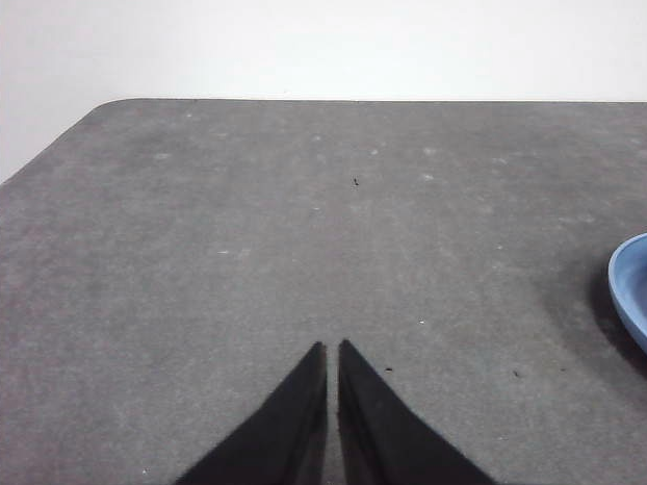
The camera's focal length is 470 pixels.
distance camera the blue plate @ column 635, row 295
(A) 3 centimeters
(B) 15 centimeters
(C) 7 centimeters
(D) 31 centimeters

(D)

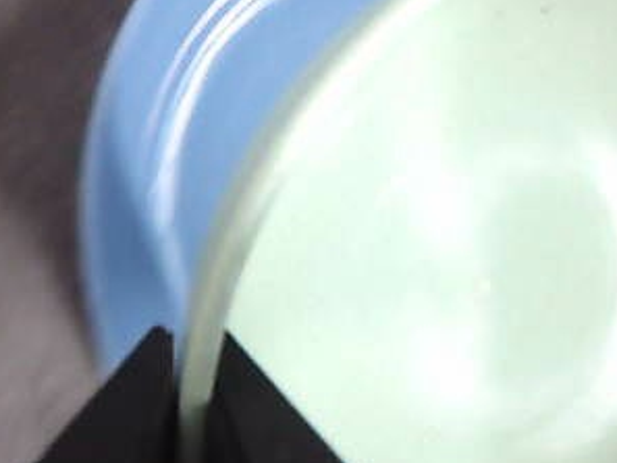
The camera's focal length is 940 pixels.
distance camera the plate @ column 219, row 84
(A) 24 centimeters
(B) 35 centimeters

(A)

